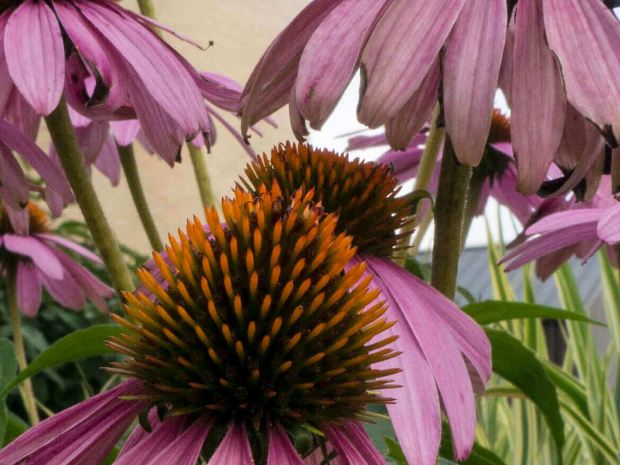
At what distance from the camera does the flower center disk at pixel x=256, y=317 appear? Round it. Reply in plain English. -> 33 cm from the camera.
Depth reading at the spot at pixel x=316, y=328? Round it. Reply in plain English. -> 33 cm from the camera.
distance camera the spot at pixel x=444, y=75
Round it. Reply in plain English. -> 39 cm from the camera.
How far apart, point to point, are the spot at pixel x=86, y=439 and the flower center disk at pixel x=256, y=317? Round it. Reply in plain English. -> ~3 cm
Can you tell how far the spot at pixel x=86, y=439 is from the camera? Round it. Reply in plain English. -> I'd say 34 cm.
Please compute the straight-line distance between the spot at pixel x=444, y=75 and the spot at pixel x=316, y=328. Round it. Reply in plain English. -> roughly 8 cm
